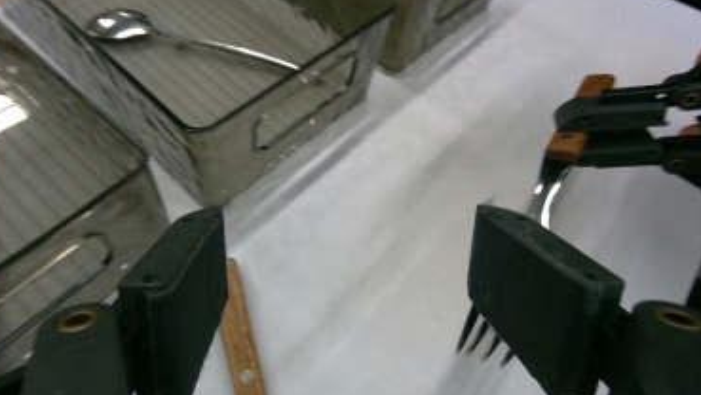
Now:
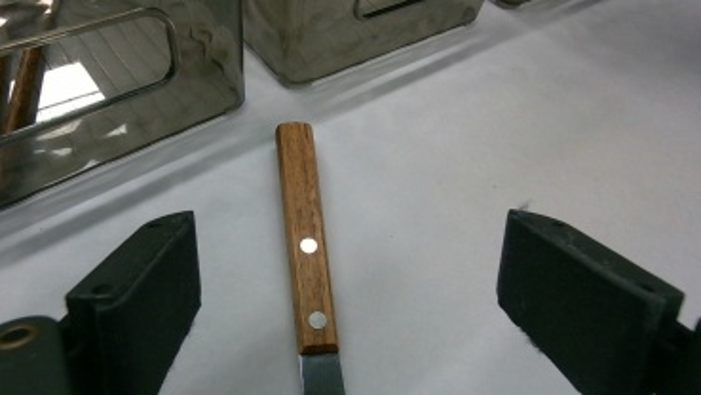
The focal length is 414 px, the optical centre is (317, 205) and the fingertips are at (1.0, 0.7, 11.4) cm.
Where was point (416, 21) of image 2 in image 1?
[312, 126]
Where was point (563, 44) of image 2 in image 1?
[441, 108]
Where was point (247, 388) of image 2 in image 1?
out of view
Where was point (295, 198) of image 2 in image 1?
[231, 335]
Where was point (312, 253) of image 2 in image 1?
[250, 382]
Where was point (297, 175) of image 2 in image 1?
[229, 313]
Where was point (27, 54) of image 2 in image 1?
out of view
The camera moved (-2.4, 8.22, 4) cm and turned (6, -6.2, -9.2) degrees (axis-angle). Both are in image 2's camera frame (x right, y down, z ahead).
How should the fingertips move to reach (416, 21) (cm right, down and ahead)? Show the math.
Match in image 1: (312, 126)
Lens distortion: small
Corrected for the turn = (312, 126) rotated by (-6, 6.2, 9.2) degrees = (366, 174)
Parallax in y = 174 − 21 = 153 px
Pixels from centre = 174 − 205 = -31 px
Depth = (focal length × move down − pixels from centre × move ahead) / parallax = (414 × 8.22 − (-31) × 4) / 153 = (3403.08 − (-124)) / 153 = 3527.08 / 153 = 23.1 cm
Right of the camera = (x − centre x) × depth / focal length = (416 − 317) × 23.1 / 414 = 5.5 cm
Down from the camera = (y − centre y) × depth / focal length = (21 − 205) × 23.1 / 414 = -10.3 cm
Offset = (right, down, depth) − fingertips = (5.5, -10.3, 23.1) − (1.0, 0.7, 11.4) = (4.5, -11.0, 11.7) cm
Between the fingers? no
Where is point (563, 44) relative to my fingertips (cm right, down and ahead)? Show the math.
Match in image 1: (441, 108)
Lens distortion: small
Corrected for the turn = (441, 108) rotated by (-6, 6.2, 9.2) degrees = (500, 175)
Parallax in y = 175 − 44 = 131 px
Pixels from centre = 175 − 205 = -30 px
Depth = (focal length × move down − pixels from centre × move ahead) / parallax = (414 × 8.22 − (-30) × 4) / 131 = (3403.08 − (-120)) / 131 = 3523.08 / 131 = 26.9 cm
Right of the camera ≈ 16.2 cm
Down from the camera ≈ -10.6 cm
Offset = (right, down, depth) − fingertips = (16.2, -10.6, 26.9) − (1.0, 0.7, 11.4) = (15.2, -11.3, 15.5) cm
Between the fingers? no
